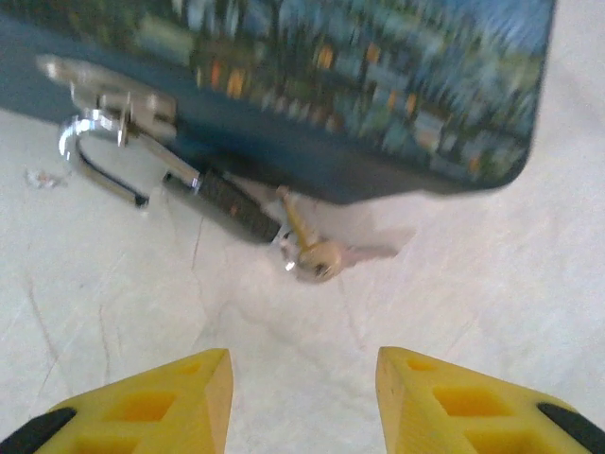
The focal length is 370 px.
Q1. Would a 10 cm advance of the TCP along its approach vector fall short of the key at x=304, y=243?
A1. No.

Q2. Distance of the metal hasp at x=98, y=89 from the lens, in cm? Answer in a sentence.
A2. From the lens, the metal hasp at x=98, y=89 is about 6.7 cm away.

Q3. Along the hand's own axes, what displacement gets it to the padlock at x=227, y=203, in cm? Answer in a sentence.
A3. Reaching the padlock at x=227, y=203 means the fingers travel 2.1 cm left, 3.3 cm up and 2.8 cm forward.

Q4. What's the horizontal offset of the metal hasp at x=98, y=89 from the tool tip in this view, in cm? Answer in a sentence.
A4. Relative to the jaws, the side-to-side position of the metal hasp at x=98, y=89 is 3.8 cm left.

Q5. Lining up with the key at x=304, y=243 — what's the left/right and up/down move for the gripper, in cm? Answer in a sentence.
A5. Getting the TCP in line with the key at x=304, y=243 takes 0.1 cm right and 0.4 cm up.

